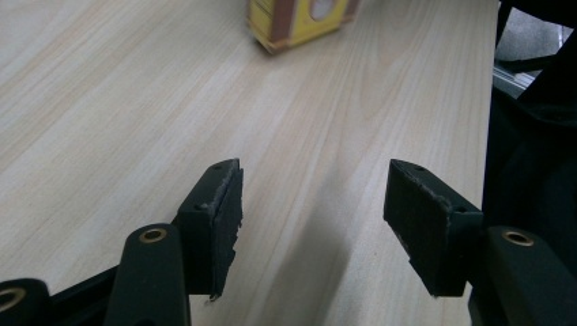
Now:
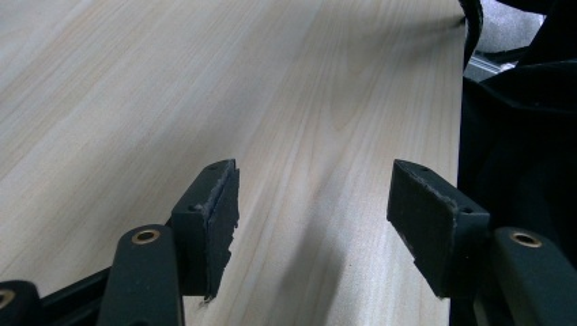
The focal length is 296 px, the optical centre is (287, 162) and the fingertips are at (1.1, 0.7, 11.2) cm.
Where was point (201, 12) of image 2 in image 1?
out of view
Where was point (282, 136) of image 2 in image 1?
[311, 122]
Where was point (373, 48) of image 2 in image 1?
[404, 39]
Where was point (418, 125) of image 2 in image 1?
[447, 119]
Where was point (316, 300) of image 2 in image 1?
[319, 297]
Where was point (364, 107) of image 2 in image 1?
[393, 98]
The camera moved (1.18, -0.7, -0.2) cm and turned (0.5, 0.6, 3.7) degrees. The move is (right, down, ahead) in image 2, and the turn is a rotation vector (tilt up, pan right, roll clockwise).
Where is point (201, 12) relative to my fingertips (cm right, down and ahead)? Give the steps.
Same point in image 1: out of view, so can't triangulate
Depth by eye ≈ 18.0 cm
Right of the camera = (x − centre x) × depth / focal length = (201 − 287) × 18.0 / 296 = -5.2 cm
Down from the camera = (y − centre y) × depth / focal length = (12 − 162) × 18.0 / 296 = -9.1 cm
From the fingertips = (right, down, depth) − fingertips = (-5.2, -9.1, 18.0) − (1.1, 0.7, 11.2) = (-6.3, -9.8, 6.8) cm
Would the fingertips close on that exact spot? no
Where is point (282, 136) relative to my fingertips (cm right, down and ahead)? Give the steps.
Same point in image 1: (311, 122)
Lens distortion: small
Corrected for the turn = (311, 122) rotated by (-0.5, -0.6, -3.7) degrees = (305, 123)
Parallax in x = 305 − 282 = 23 px
Pixels from centre = 305 − 287 = 18 px
Depth = (focal length × move right − pixels from centre × move ahead) / parallax = (296 × 1.18 − 18 × (-0.2)) / 23 = (349.28 − (-3.6)) / 23 = 352.88 / 23 = 15.3 cm
Right of the camera = (x − centre x) × depth / focal length = (282 − 287) × 15.3 / 296 = -0.3 cm
Down from the camera = (y − centre y) × depth / focal length = (136 − 162) × 15.3 / 296 = -1.3 cm
From the fingertips = (right, down, depth) − fingertips = (-0.3, -1.3, 15.3) − (1.1, 0.7, 11.2) = (-1.4, -2.0, 4.1) cm
Would the fingertips close on that exact spot? no
